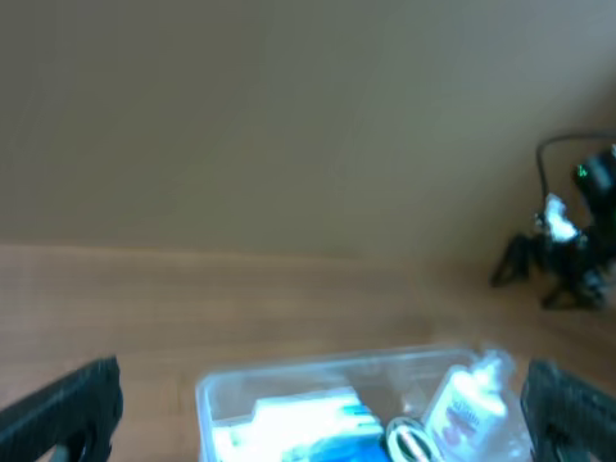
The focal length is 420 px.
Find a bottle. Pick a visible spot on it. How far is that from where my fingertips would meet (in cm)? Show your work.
Where the fingertips would meet: pixel (319, 378), depth: about 9.5 cm
Bottle: pixel (467, 412), depth: about 40.7 cm
Ahead = object depth - fingertip depth = 40.7 - 9.5 = 31.2 cm
Right of the fingertips: about 14.2 cm
Down from the fingertips: about 14.4 cm
Distance = sqrt(ahead^2 + right^2 + down^2) = sqrt(31.2^2 + 14.2^2 + 14.4^2) = 37.2 cm
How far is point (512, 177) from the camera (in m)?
0.85
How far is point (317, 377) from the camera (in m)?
0.41
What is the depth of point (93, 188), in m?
0.60
